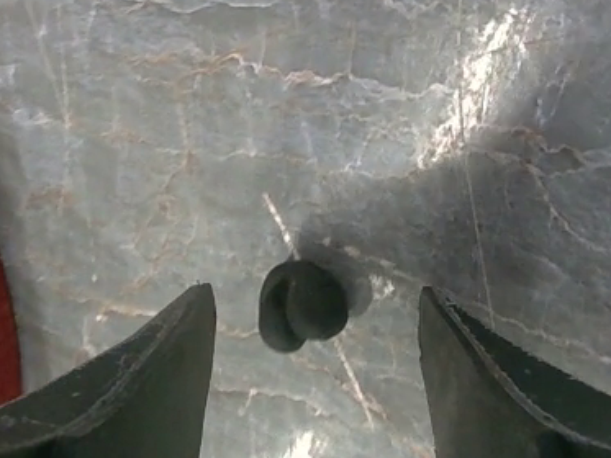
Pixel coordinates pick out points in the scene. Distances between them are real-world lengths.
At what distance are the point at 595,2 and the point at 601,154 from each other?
29mm

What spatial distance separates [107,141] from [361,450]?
117 millimetres

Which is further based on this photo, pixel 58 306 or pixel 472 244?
pixel 58 306

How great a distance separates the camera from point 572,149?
0.416 feet

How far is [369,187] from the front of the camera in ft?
0.502

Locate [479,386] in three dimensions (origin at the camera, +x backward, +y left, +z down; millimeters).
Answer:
(-90, -25, 22)

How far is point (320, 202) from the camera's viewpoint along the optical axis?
0.161m

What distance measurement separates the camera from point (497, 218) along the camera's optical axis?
0.139 metres

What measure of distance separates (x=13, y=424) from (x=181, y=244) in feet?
0.382

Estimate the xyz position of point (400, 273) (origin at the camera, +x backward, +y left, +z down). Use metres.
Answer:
(-0.156, -0.023, 0.011)

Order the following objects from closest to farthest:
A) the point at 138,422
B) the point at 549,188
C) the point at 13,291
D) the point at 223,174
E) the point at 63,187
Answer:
the point at 138,422 → the point at 549,188 → the point at 223,174 → the point at 63,187 → the point at 13,291

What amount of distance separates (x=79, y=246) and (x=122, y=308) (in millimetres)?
25

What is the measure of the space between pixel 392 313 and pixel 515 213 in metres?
0.041

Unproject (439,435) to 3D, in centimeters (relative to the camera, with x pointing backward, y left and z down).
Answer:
(-12.2, -2.6, 3.9)

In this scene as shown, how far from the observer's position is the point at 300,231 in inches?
6.57

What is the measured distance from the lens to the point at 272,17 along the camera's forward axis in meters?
0.153

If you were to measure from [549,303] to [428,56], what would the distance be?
0.060 meters

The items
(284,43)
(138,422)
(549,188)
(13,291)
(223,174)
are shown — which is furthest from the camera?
(13,291)

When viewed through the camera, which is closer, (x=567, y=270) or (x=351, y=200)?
(x=567, y=270)

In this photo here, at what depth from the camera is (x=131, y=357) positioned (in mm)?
102

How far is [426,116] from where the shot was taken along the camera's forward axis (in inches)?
5.53

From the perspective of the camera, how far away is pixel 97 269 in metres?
0.213

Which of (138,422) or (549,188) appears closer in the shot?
(138,422)
